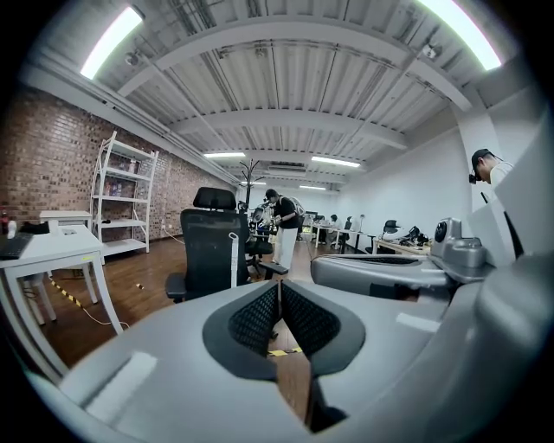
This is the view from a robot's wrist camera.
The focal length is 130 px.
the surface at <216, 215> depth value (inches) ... 38
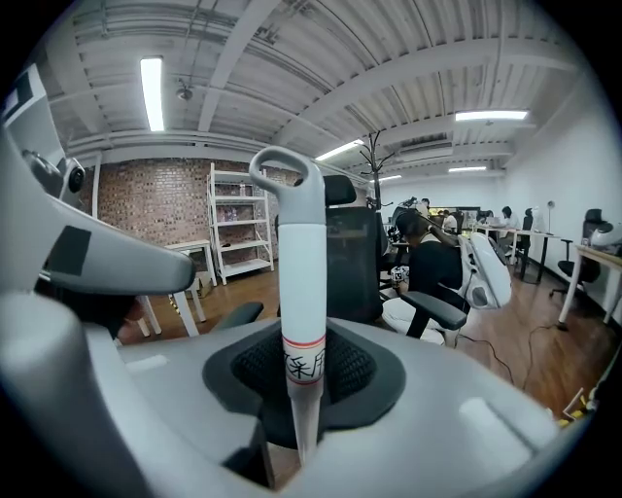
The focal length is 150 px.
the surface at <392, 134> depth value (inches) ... 103
